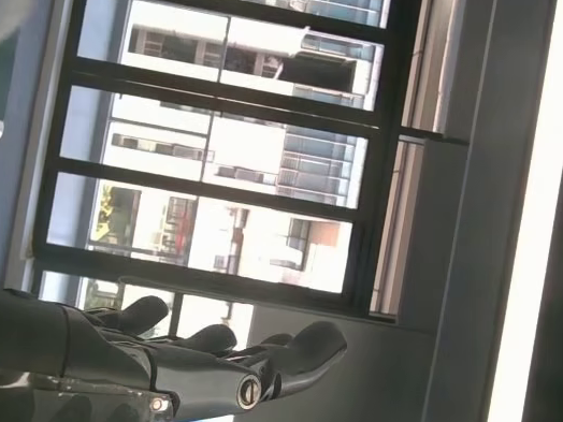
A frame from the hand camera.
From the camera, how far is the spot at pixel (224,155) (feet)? 8.2
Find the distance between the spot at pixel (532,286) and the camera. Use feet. 6.1
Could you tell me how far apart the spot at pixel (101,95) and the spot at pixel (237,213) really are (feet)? 3.3
